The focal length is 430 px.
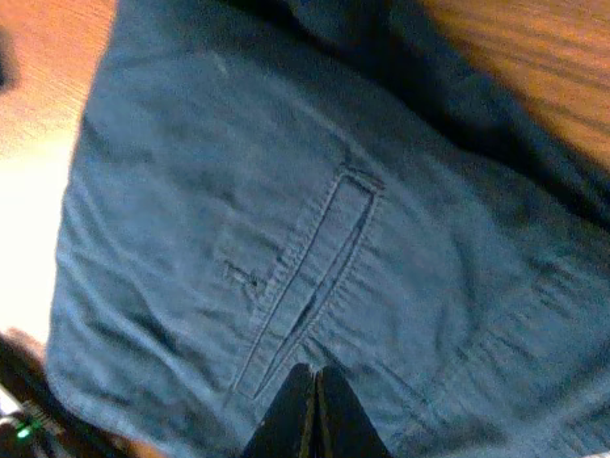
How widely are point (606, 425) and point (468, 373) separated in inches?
1.79

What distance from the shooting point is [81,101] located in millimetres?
259

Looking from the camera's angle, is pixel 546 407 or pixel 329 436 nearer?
pixel 329 436

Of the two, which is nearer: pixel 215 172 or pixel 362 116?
pixel 362 116

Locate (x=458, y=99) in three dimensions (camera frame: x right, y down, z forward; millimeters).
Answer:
(56, -48, 154)

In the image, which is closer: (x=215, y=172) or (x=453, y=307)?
(x=453, y=307)

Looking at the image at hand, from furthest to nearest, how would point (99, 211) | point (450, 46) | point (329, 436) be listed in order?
point (99, 211)
point (450, 46)
point (329, 436)

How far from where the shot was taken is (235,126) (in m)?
0.184

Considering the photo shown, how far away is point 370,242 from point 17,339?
37.1 cm

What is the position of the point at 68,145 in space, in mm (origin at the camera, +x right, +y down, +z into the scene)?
(-151, -54, 275)

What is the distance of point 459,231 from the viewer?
0.144m

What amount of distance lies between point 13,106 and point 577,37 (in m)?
0.331

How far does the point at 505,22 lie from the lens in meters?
0.141

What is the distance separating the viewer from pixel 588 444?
142 mm

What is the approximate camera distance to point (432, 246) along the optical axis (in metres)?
0.151

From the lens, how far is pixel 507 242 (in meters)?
0.137

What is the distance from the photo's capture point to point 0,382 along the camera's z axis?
36.7cm

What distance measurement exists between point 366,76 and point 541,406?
0.136 metres

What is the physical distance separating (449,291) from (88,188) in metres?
0.200

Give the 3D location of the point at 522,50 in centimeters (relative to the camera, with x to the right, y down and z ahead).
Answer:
(7.4, -6.0, 14.1)

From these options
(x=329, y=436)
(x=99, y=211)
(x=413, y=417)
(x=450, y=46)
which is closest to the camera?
(x=329, y=436)

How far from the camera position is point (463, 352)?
155mm

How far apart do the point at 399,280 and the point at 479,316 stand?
0.031 metres
